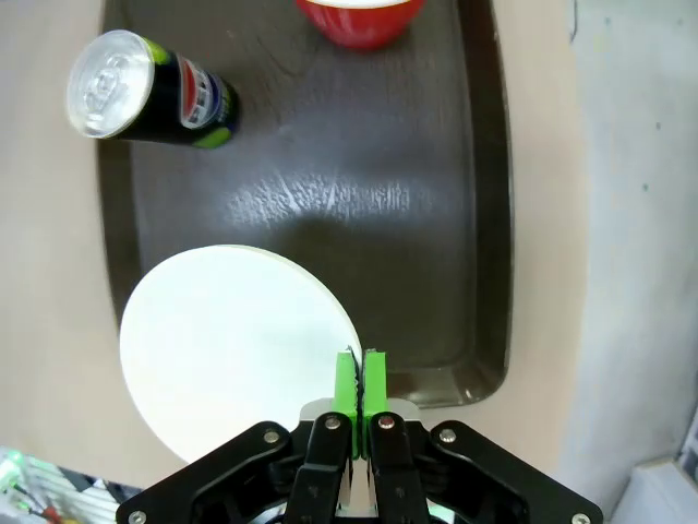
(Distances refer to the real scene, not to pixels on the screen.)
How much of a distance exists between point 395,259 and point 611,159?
1204 mm

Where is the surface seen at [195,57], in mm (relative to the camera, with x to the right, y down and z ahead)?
(-113, -156, 246)

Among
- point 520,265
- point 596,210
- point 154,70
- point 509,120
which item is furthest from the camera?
point 596,210

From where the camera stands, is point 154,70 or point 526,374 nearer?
point 154,70

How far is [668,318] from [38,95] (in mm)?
1804

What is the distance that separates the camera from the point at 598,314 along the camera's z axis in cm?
118.4

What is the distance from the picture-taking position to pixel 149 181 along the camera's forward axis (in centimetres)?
26.8

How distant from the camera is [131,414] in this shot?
31.8 cm

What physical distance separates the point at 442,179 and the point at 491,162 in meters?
0.04

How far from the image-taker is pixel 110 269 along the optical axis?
0.26 m

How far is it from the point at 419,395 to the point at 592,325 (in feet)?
4.01

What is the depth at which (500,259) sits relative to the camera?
0.25 metres

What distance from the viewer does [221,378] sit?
0.16 metres

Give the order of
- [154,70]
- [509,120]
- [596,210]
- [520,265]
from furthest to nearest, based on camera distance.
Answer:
[596,210] → [520,265] → [509,120] → [154,70]

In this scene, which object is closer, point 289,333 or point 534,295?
point 289,333

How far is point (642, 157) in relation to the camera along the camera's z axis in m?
1.05

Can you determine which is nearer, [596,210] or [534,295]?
[534,295]

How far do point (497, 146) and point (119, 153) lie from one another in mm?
272

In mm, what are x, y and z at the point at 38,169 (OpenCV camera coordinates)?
(-285, -92, 274)

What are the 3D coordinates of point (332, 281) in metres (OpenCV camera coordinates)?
(-0.012, 0.008, 0.274)

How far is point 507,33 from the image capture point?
0.23 meters

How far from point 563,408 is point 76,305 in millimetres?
438

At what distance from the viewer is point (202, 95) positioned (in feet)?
0.63
